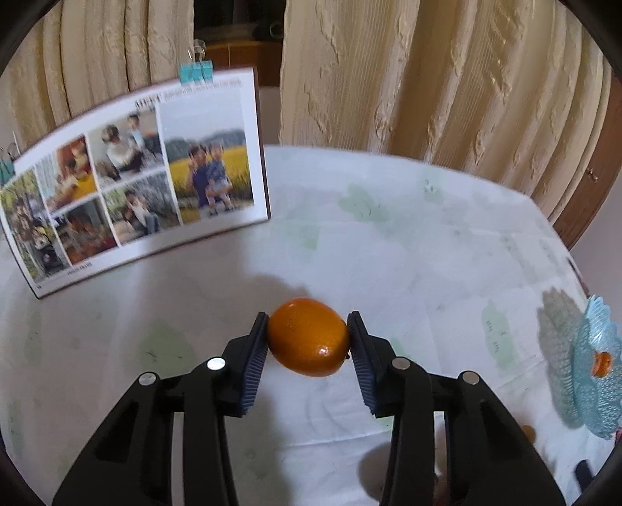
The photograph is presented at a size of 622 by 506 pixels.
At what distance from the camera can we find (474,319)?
17.3 centimetres

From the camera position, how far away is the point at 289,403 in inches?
5.02

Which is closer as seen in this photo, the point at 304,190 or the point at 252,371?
the point at 252,371

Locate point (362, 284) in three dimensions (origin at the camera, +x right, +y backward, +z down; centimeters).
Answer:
(4.3, -18.9, 2.2)

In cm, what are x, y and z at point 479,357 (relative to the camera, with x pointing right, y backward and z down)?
(14.3, -15.0, 8.4)

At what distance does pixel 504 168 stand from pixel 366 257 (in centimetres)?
72.0

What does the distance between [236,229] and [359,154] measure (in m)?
0.18

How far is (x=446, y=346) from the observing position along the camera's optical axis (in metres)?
0.16

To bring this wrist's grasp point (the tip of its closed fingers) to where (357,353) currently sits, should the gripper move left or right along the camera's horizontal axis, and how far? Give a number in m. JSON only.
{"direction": "right", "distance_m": 0.021}

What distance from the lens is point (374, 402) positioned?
6.3 centimetres

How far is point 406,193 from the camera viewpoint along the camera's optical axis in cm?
27.6

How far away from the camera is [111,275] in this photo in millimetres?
166

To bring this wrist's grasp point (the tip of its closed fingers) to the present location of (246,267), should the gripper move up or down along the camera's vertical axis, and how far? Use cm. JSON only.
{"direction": "up", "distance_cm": 2.6}

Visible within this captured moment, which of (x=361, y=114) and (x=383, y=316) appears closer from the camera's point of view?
(x=383, y=316)

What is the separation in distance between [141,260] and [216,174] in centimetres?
10.5

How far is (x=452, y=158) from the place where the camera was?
0.52 meters

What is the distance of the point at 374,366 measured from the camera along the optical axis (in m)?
0.07

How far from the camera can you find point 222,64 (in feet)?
1.20

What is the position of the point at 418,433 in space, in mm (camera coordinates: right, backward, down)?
(27, -43, 44)

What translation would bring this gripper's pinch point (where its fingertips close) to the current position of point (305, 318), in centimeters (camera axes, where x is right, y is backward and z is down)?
(-0.1, 2.7, -0.7)

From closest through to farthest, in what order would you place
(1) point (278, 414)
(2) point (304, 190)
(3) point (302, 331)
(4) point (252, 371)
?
(4) point (252, 371), (3) point (302, 331), (1) point (278, 414), (2) point (304, 190)

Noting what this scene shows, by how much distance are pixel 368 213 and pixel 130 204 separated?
22.9cm

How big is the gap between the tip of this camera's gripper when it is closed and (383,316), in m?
0.07

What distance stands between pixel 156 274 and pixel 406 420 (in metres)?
0.20

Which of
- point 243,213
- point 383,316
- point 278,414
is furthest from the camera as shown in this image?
point 243,213

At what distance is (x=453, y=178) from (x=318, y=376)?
0.35m

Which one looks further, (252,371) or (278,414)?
(278,414)
